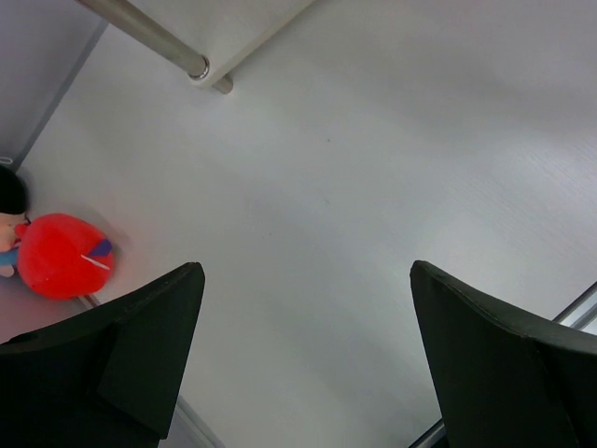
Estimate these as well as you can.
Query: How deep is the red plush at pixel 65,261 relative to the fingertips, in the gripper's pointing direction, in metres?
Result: ~0.175 m.
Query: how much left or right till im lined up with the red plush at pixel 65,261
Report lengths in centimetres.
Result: 30.4 cm to the left.
